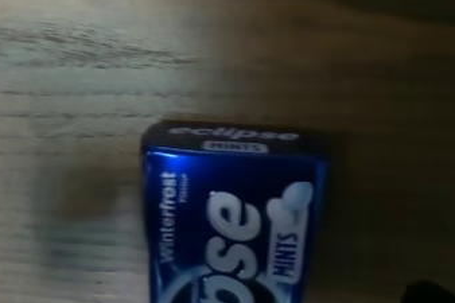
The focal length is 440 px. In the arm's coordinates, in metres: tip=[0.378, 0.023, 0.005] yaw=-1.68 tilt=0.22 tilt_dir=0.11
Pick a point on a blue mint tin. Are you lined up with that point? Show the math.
Blue mint tin: pixel (233, 174)
Where the gripper would land: (200, 279)
Offset right in the image ≈ 0.005 m
Offset up in the image ≈ 0.026 m
Image right, in the arm's axes = (cos(yaw), sin(yaw)) = (cos(-1.68), sin(-1.68)) = (-0.109, -0.994)
Image up, in the arm's axes = (-sin(yaw), cos(yaw)) = (0.994, -0.109)
Move = offset right × image right + offset up × image up = 0.005 × (-0.109, -0.994) + 0.026 × (0.994, -0.109) = (0.025, -0.008) m
New position = tip + move = (0.378, 0.023) + (0.025, -0.008) = (0.403, 0.015) m
Distance to move = √(0.025² + (-0.008)²) = 0.026 m
Lined up (within 0.02 m)? 0.026 ≥ 0.02, so no
